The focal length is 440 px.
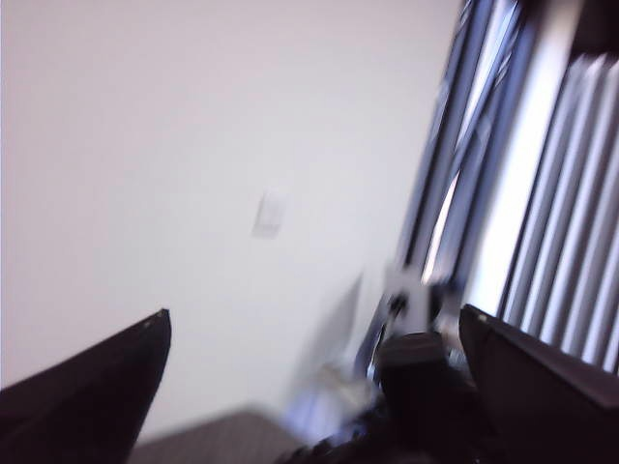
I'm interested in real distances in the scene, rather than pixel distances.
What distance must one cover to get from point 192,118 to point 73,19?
0.25m

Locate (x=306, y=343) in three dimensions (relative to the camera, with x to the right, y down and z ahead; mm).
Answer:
(-33, 341, 1342)

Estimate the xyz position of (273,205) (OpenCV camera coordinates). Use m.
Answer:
(-0.109, -0.068, 1.092)

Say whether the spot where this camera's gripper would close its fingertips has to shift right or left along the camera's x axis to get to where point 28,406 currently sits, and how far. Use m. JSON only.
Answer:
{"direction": "left", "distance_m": 0.052}

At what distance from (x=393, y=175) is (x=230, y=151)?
2.500 feet

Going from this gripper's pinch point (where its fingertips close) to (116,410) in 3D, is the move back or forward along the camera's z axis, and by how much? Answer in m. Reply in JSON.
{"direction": "back", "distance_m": 0.033}

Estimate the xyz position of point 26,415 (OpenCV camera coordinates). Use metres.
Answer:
(-0.050, 0.032, 0.076)

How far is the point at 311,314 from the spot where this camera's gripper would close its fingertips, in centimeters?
121.8

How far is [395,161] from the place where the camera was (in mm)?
1548

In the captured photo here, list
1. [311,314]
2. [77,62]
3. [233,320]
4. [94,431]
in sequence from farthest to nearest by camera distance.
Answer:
[311,314]
[233,320]
[77,62]
[94,431]

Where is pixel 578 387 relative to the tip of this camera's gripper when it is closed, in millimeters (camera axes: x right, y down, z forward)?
(50, 3, -48)

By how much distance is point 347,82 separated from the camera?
48.50 inches

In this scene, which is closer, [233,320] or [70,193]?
[70,193]

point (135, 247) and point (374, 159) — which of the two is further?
point (374, 159)

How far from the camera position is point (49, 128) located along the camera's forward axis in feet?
2.21

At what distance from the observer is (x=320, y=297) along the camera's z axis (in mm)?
1345

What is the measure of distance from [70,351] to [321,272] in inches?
27.83

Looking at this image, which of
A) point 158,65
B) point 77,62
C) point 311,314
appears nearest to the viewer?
point 77,62

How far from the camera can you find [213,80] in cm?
87.3

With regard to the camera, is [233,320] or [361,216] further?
[361,216]

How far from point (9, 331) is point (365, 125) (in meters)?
1.03

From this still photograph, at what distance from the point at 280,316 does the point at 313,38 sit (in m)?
0.73

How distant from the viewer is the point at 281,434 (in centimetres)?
110.4

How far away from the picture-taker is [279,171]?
1080 mm

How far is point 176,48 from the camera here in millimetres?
796

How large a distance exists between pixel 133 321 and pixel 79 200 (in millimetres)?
268

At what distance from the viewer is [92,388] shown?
0.296 feet
